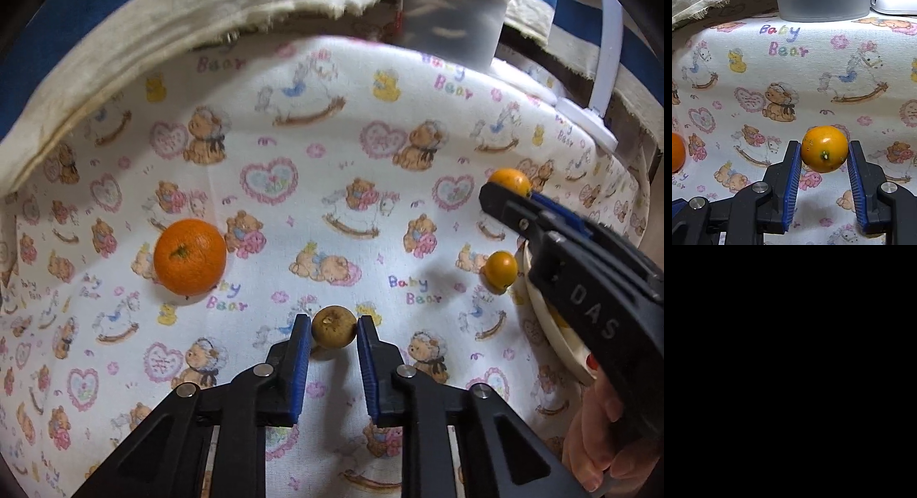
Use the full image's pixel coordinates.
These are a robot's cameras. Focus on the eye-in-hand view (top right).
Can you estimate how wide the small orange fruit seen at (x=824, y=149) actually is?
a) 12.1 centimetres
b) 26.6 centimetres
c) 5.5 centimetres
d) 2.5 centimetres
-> d
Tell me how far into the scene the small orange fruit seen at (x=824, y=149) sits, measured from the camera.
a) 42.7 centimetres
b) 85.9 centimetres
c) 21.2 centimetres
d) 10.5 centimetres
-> d
